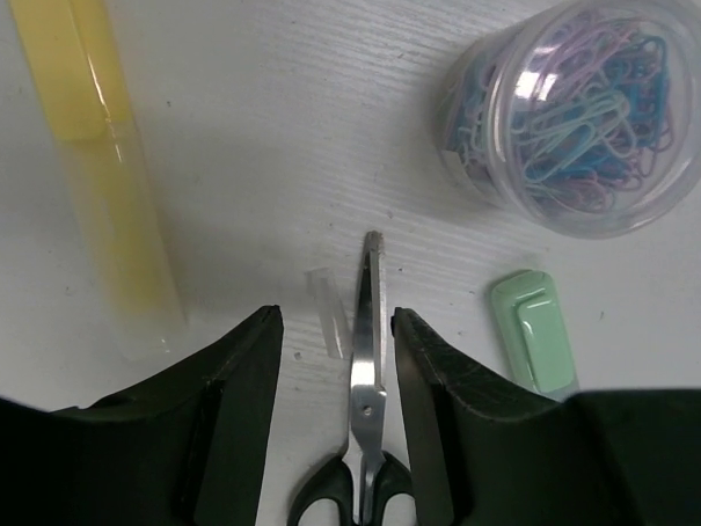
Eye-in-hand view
Q: Depth comparison between the surface at (501, 249) and the surface at (417, 417): which is farther?
A: The surface at (501, 249).
Q: Need depth of the surface at (420, 213) from the camera. A rough figure will do.
A: 16 centimetres.
Q: what depth is the surface at (203, 460) at
A rough figure will do.
A: 7 centimetres.
Q: Determine the distance from the surface at (417, 417) to the surface at (203, 460). A rough figure will do.
A: 4 centimetres.
